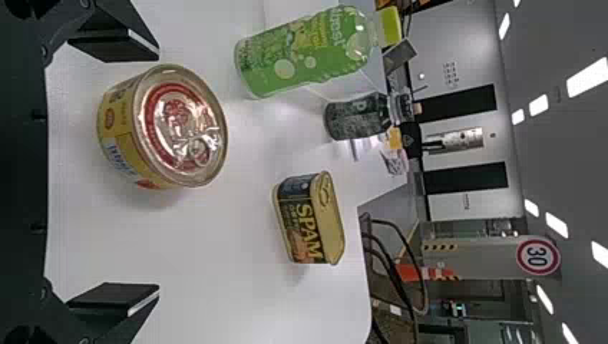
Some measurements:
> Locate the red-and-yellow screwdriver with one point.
This image doesn't seem to have a red-and-yellow screwdriver in it.
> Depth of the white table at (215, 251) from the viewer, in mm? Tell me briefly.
The camera is 243 mm from the white table at (215, 251).
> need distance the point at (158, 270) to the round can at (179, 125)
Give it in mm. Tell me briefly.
It's about 92 mm.
